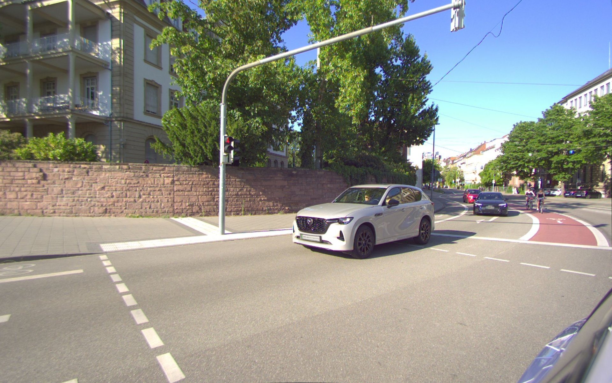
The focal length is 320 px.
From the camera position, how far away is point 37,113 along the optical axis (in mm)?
23589

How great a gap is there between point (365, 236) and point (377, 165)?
15.2 m

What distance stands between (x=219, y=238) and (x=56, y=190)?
8693 millimetres

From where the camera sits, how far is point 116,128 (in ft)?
82.5

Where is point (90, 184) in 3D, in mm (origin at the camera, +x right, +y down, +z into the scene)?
(-9009, -145, 13492)

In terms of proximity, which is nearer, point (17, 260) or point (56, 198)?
point (17, 260)

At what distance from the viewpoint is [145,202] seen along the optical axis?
14.0 metres

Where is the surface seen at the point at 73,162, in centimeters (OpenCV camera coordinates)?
(-966, -101, 1335)

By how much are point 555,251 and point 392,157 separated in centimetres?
2421

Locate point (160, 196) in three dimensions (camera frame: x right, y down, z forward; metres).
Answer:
(-6.35, 0.35, 14.18)

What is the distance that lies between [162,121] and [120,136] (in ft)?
38.3

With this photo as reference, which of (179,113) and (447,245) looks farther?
(179,113)

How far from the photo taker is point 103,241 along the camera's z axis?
8.56 meters

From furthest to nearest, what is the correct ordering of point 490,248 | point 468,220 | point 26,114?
point 26,114 → point 468,220 → point 490,248

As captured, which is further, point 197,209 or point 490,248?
point 197,209

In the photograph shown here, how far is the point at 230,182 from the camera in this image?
601 inches

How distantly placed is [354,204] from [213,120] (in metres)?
8.30

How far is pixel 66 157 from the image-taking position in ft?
44.9

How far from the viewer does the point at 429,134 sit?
3101 centimetres

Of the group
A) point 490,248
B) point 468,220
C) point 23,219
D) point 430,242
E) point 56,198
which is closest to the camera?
point 490,248

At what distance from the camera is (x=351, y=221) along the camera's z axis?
266 inches

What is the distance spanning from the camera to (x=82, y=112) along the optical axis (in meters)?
23.4

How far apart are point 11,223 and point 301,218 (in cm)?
1024
